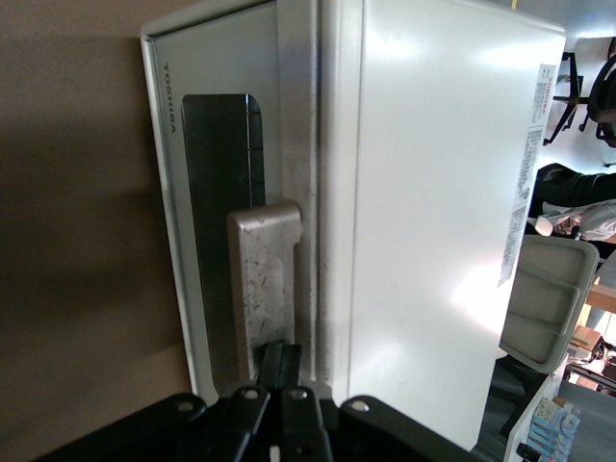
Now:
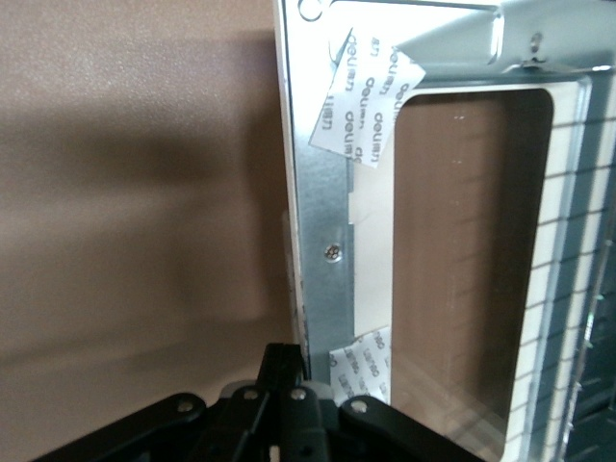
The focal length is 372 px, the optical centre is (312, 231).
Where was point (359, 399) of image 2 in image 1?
on the gripper
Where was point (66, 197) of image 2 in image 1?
out of view
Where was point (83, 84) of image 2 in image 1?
out of view
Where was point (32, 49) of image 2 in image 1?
out of view
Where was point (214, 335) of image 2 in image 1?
out of view
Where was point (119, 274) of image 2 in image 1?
out of view
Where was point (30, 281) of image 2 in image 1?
out of view
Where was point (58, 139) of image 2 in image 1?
out of view
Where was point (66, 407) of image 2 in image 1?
out of view
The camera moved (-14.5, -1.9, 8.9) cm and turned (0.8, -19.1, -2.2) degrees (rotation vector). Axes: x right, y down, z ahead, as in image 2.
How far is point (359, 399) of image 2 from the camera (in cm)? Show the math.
Same point in image 1: it moves with the camera, so can't triangulate
Depth by eye: about 10.4 cm
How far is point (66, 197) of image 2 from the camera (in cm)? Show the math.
Same point in image 1: out of view, so can't triangulate
Depth by eye: about 13.7 cm
